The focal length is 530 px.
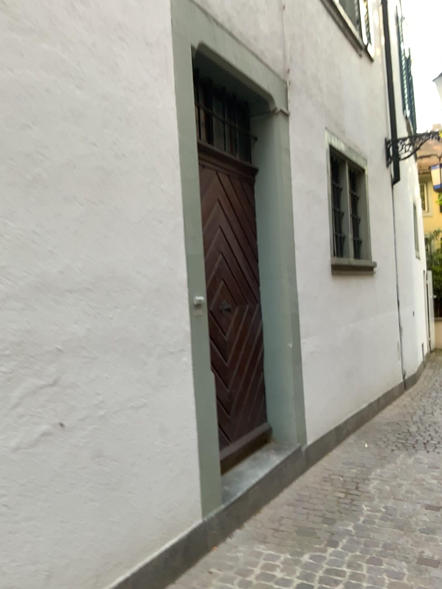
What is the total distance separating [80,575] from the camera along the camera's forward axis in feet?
6.92

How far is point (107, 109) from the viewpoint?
2.39 meters

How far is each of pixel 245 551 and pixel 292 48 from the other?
13.3ft

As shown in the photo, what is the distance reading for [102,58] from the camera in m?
2.37

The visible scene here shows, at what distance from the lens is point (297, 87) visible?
15.6 feet

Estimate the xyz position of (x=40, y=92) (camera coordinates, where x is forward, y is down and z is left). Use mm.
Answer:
(2038, -779, 695)

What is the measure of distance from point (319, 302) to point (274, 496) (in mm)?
1909

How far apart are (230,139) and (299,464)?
2.59m

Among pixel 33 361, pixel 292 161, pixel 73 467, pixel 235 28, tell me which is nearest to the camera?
pixel 33 361

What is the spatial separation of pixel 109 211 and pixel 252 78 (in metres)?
2.12

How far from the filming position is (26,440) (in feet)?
6.26

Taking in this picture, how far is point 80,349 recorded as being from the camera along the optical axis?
218cm

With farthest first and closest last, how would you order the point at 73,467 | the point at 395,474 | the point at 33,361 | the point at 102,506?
the point at 395,474 > the point at 102,506 > the point at 73,467 > the point at 33,361

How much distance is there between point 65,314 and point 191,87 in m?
1.70

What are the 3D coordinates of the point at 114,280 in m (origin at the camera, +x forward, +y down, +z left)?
(2.40, -0.07, 0.48)

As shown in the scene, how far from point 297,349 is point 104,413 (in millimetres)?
2435

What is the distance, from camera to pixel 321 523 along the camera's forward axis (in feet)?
10.5

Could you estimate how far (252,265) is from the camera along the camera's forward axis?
432 centimetres

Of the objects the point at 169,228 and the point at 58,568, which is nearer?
the point at 58,568

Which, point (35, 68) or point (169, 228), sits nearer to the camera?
point (35, 68)

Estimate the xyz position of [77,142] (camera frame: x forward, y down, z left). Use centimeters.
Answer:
(222, -64, 60)

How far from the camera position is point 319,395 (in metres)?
4.78

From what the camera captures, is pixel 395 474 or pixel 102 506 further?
pixel 395 474
